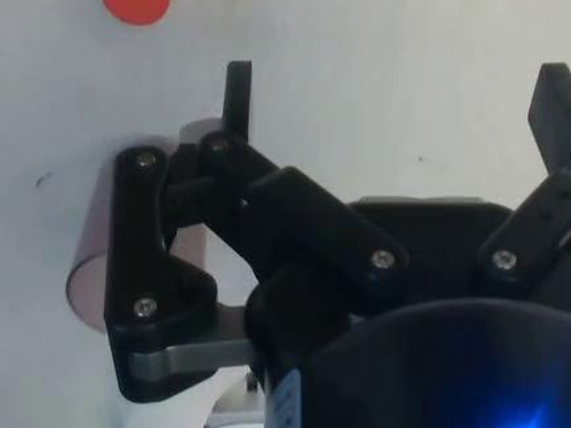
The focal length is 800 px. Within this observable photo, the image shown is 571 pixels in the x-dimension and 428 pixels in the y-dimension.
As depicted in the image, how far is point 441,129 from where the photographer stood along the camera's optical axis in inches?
18.48

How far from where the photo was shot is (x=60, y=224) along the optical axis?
1.695 ft

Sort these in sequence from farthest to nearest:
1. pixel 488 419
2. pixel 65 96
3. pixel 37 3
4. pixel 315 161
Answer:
pixel 315 161 → pixel 65 96 → pixel 37 3 → pixel 488 419

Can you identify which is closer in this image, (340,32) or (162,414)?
(340,32)

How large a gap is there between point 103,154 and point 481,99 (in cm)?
22.4

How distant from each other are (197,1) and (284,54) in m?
0.055

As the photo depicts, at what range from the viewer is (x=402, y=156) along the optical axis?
1.580 feet

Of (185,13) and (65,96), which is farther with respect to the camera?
(65,96)

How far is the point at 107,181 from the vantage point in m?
0.456

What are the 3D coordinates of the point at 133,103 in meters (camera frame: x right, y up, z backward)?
(-0.086, 0.063, -0.455)

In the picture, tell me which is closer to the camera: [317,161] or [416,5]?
[416,5]

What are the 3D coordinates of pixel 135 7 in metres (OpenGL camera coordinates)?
(-0.065, 0.090, -0.346)

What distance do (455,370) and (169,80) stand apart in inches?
14.05

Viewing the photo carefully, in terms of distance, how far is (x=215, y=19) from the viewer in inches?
16.55

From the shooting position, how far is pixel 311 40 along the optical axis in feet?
1.407

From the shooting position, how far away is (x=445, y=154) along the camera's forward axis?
0.481 meters

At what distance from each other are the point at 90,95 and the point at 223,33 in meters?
0.086

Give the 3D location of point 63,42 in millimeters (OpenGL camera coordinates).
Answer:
(-119, 92, -428)

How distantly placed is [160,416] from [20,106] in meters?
0.301

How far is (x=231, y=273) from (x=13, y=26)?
0.217 m

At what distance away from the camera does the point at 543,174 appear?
1.611 ft

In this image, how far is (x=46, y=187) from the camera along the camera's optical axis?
0.495 metres

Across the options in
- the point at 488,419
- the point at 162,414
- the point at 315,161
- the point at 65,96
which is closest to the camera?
the point at 488,419
